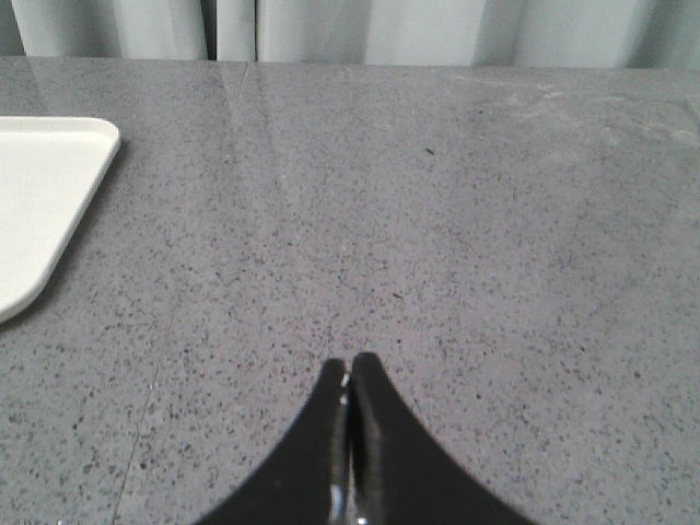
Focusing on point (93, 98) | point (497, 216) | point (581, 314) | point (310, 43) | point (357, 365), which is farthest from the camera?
point (310, 43)

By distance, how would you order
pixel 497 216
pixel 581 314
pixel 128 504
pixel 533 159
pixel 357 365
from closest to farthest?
pixel 357 365, pixel 128 504, pixel 581 314, pixel 497 216, pixel 533 159

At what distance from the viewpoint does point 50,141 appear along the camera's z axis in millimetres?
420

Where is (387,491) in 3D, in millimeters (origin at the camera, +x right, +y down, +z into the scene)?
(5, 30, 66)

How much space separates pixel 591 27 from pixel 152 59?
0.47 meters

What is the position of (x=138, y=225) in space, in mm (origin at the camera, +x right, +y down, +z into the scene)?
(-134, -15, 349)

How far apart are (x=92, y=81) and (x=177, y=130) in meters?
0.14

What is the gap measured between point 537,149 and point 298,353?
0.29 metres

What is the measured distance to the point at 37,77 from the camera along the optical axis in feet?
1.72

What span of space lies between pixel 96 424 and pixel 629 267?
1.005 feet

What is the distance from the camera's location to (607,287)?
0.32 meters

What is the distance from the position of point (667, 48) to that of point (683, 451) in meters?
0.53

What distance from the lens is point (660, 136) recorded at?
47.6 cm

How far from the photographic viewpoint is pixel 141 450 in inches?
9.02

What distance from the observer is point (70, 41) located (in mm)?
575

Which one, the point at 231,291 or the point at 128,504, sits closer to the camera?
the point at 128,504

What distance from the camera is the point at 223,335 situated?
279mm

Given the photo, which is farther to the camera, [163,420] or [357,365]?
[163,420]

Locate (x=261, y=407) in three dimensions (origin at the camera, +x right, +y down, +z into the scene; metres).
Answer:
(-0.039, 0.072, 0.247)

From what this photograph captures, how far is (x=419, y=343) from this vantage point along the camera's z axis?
279mm

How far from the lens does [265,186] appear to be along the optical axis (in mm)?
391

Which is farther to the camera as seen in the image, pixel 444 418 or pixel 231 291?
pixel 231 291

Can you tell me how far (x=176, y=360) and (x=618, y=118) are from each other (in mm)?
445
